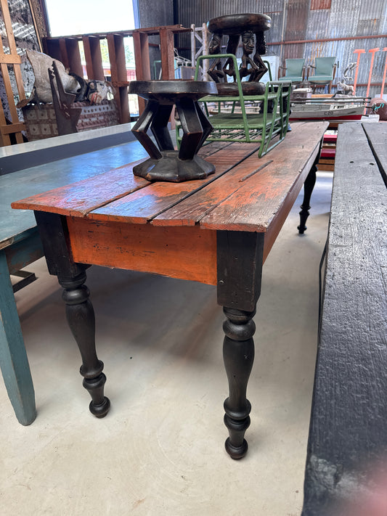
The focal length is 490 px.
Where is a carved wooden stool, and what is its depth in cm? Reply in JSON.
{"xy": [158, 123], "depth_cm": 195.1}
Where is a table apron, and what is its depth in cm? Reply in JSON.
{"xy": [146, 247], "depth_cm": 163.9}
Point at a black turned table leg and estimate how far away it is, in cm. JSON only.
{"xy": [238, 324], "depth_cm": 165.0}
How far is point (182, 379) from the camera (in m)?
2.358
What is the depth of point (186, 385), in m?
2.313
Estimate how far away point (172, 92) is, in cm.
168.0
